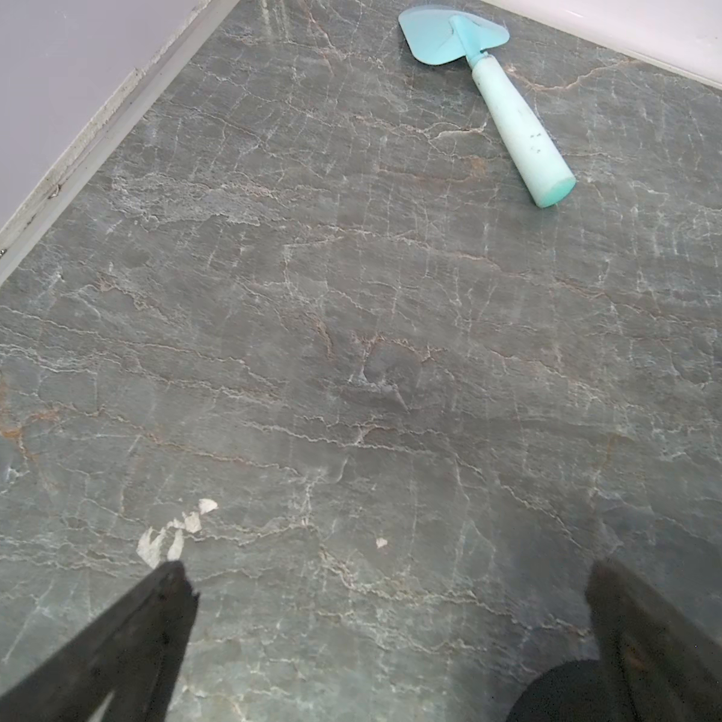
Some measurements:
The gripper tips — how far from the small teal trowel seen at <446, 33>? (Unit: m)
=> 0.326
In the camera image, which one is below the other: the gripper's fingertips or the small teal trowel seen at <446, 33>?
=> the gripper's fingertips
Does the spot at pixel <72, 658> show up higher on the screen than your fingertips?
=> no
